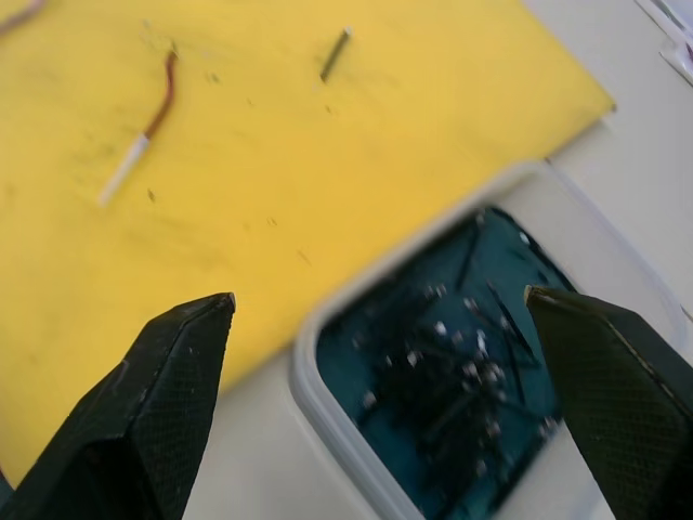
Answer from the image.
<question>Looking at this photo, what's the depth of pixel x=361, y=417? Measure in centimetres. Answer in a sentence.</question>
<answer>The z-distance from the camera to pixel x=361, y=417 is 20.2 cm.</answer>
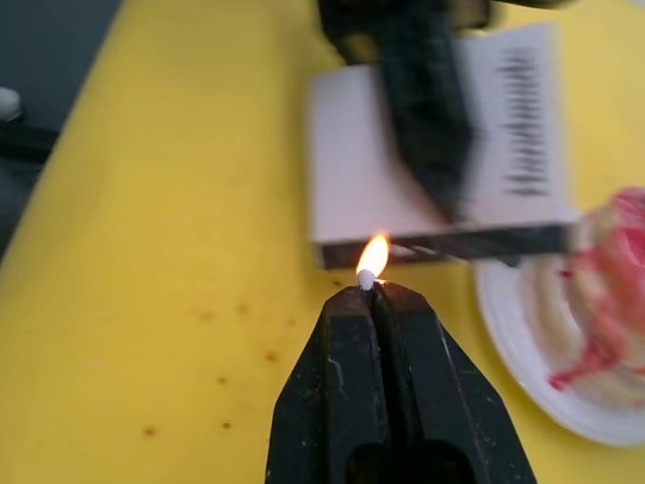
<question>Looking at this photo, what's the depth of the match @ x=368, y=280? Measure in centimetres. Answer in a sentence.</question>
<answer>The z-distance from the camera to the match @ x=368, y=280 is 10.2 cm.</answer>
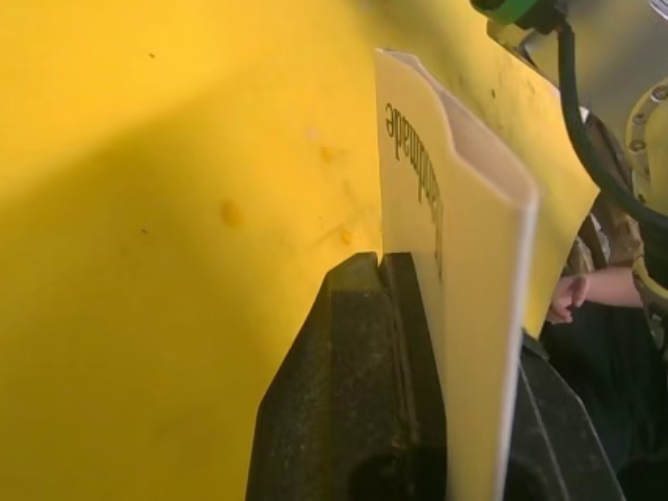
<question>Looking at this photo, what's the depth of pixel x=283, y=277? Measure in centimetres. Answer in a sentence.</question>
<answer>The z-distance from the camera to pixel x=283, y=277 is 14.6 cm.</answer>
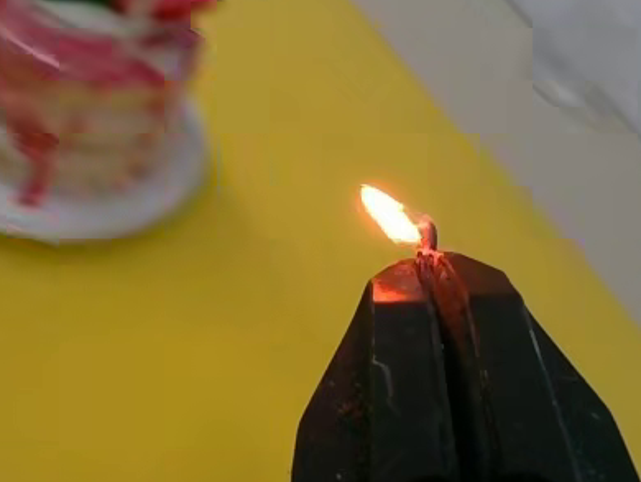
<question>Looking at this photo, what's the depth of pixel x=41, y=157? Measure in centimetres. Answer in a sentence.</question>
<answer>The z-distance from the camera to pixel x=41, y=157 is 21.6 cm.</answer>
